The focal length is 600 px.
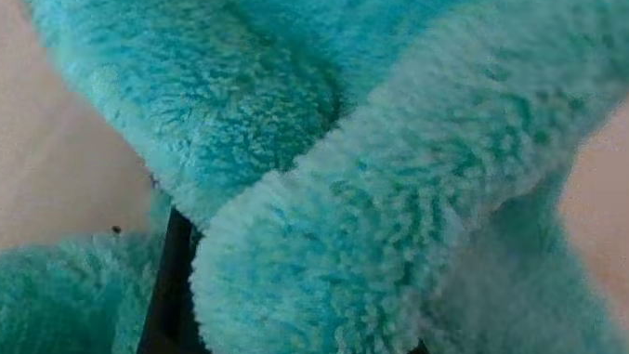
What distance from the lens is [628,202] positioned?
0.566 ft

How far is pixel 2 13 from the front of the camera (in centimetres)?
12.1

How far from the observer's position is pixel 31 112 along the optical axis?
0.375 feet

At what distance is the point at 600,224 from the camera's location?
16.5 centimetres

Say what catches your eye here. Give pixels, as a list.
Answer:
- fluffy teal cloth (322,133)

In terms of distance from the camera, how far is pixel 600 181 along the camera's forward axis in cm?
17.3
